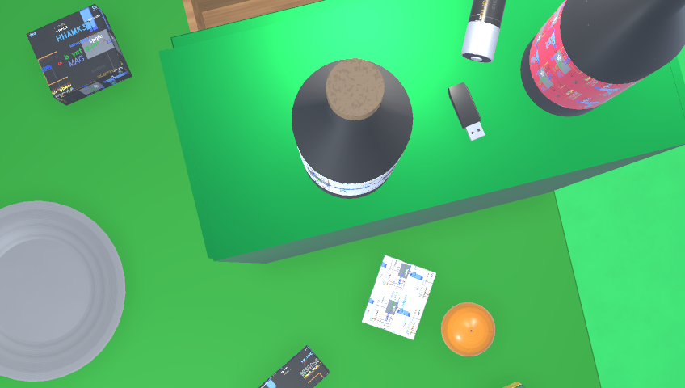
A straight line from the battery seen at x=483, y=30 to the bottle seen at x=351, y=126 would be 0.279 metres long.
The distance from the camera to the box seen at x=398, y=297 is 1.402 metres.
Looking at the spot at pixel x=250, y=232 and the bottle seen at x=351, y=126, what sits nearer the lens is the bottle seen at x=351, y=126.
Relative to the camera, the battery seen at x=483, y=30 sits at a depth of 0.814 metres.
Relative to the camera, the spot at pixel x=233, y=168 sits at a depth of 0.832 metres.
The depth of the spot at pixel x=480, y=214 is 1.432 metres.
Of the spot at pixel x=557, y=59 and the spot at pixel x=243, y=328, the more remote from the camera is the spot at pixel x=243, y=328.
